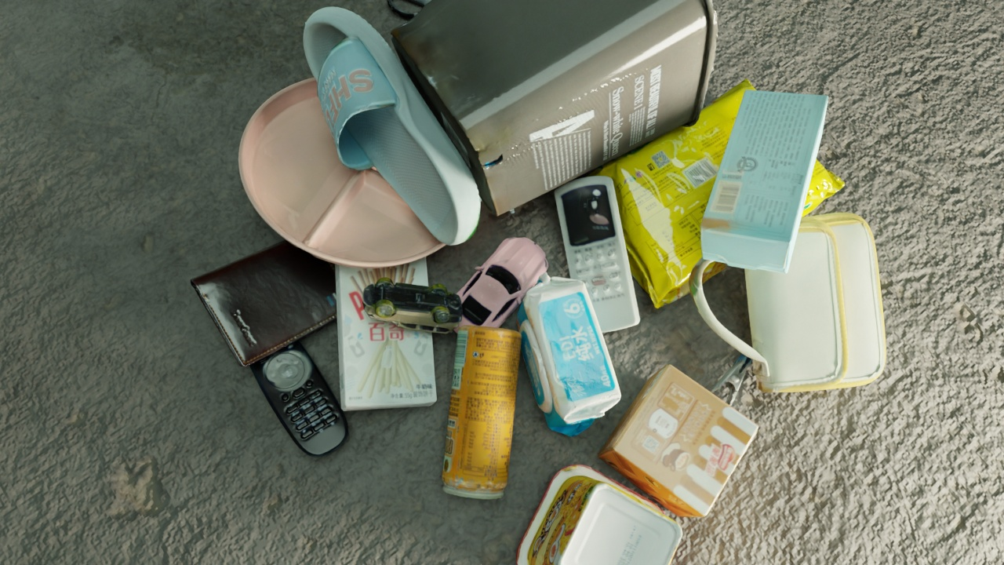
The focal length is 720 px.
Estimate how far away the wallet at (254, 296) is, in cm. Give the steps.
Edge pixels: (216, 325), (332, 265)
Actual size across the line of sight ~ 12.3 cm
Apparent size = sqrt((332 - 216)**2 + (325 - 265)**2) = 131 px
Depth = focal length * actual size / apparent size = 720 * 12.3 / 131 = 67.6 cm
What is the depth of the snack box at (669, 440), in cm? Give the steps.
Edge pixels: (629, 406), (731, 475)
Actual size across the line of sight ~ 11.0 cm
Apparent size = sqrt((731 - 629)**2 + (475 - 406)**2) = 123 px
Depth = focal length * actual size / apparent size = 720 * 11.0 / 123 = 64.4 cm
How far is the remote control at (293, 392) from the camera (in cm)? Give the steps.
Edge pixels: (274, 352), (332, 451)
Actual size across the line of sight ~ 10.5 cm
Apparent size = sqrt((332 - 274)**2 + (451 - 352)**2) = 115 px
Depth = focal length * actual size / apparent size = 720 * 10.5 / 115 = 65.7 cm
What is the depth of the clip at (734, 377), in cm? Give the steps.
Edge pixels: (750, 358), (721, 398)
Actual size across the line of sight ~ 4.7 cm
Apparent size = sqrt((750 - 721)**2 + (398 - 358)**2) = 49 px
Depth = focal length * actual size / apparent size = 720 * 4.7 / 49 = 69.1 cm
